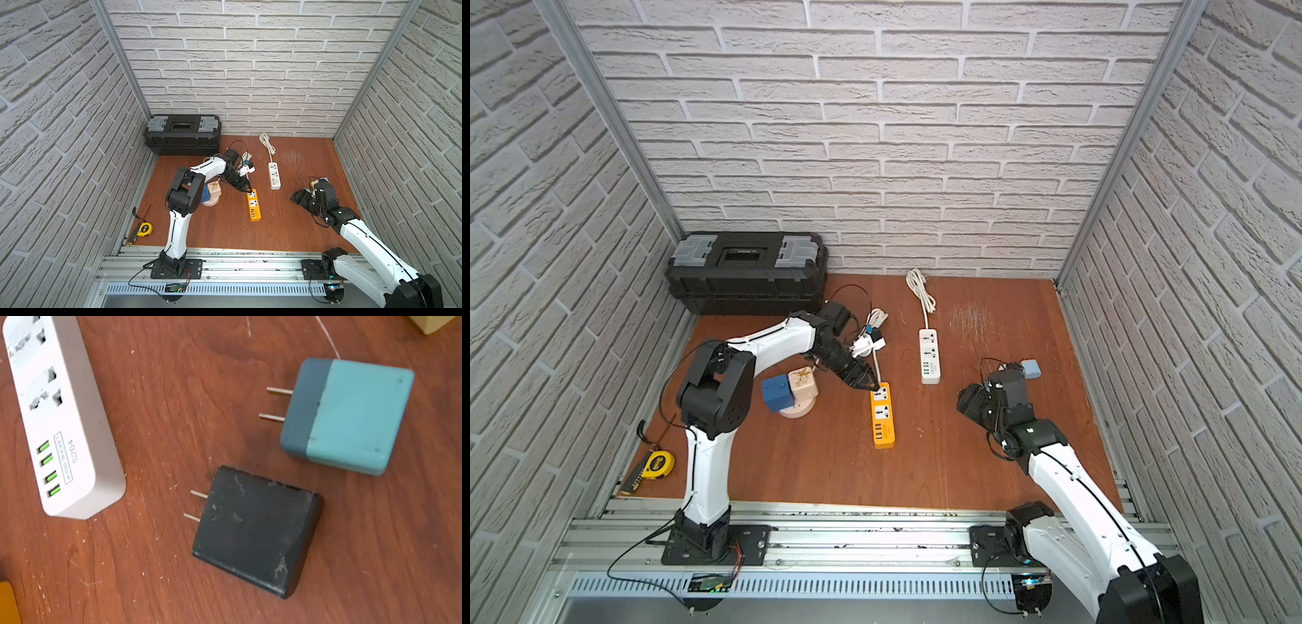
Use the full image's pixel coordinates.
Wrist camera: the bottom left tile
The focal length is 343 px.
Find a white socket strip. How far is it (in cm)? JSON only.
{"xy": [60, 407], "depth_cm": 22.3}
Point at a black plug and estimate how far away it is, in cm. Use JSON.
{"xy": [257, 531], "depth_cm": 15.7}
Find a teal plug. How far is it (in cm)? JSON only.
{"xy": [345, 415], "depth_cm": 14.4}
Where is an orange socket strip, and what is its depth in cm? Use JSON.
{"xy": [4, 609], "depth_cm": 26.5}
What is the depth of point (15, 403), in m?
0.294
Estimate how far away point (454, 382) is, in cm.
14.7
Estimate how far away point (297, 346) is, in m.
0.181
